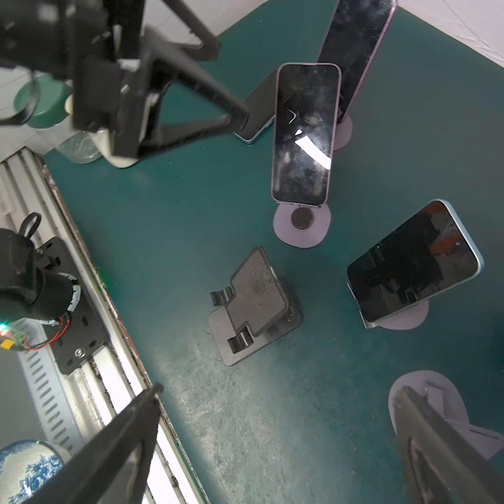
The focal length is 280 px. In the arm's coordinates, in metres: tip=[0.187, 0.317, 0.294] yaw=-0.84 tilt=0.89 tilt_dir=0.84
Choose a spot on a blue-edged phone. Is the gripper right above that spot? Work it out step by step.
Blue-edged phone: at (413, 261)
Where the gripper would land: (304, 384)
Gap right in the image ≈ 0.115 m
Gap up in the image ≈ 0.103 m
Image right, in the arm's axes = (cos(yaw), sin(yaw)) = (cos(-0.84), sin(-0.84)) = (0.667, -0.745)
Image up, in the arm's axes = (-sin(yaw), cos(yaw)) = (0.745, 0.667)
Move = gap right * image right + gap up * image up = 0.115 * (0.667, -0.745) + 0.103 * (0.745, 0.667) = (0.153, -0.017) m
New position = tip + move = (0.187, 0.317) + (0.153, -0.017) = (0.340, 0.300) m
Distance to move = sqrt(0.153^2 + (-0.017)^2) = 0.154 m
Lined up (within 0.02 m)? 0.154 >= 0.02, so no
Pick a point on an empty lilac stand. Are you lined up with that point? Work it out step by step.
Empty lilac stand: at (448, 405)
Where the gripper would land: (304, 384)
Gap right in the image ≈ 0.161 m
Gap up in the image ≈ -0.022 m
Image right, in the arm's axes = (cos(yaw), sin(yaw)) = (cos(-0.84), sin(-0.84)) = (0.667, -0.745)
Image up, in the arm's axes = (-sin(yaw), cos(yaw)) = (0.745, 0.667)
Move = gap right * image right + gap up * image up = 0.161 * (0.667, -0.745) + (-0.022) * (0.745, 0.667) = (0.091, -0.135) m
New position = tip + move = (0.187, 0.317) + (0.091, -0.135) = (0.278, 0.182) m
Distance to move = sqrt(0.091^2 + (-0.135)^2) = 0.163 m
Lined up (within 0.02 m)? 0.163 >= 0.02, so no
